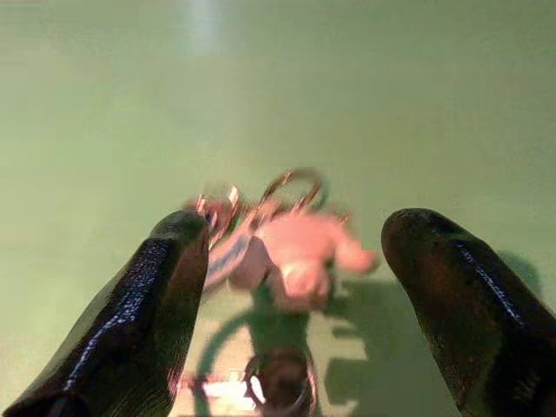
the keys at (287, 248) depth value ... 5.8 inches
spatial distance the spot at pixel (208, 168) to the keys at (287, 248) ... 2.3 inches
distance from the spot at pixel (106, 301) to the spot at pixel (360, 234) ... 4.1 inches
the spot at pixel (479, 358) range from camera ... 2.6 inches
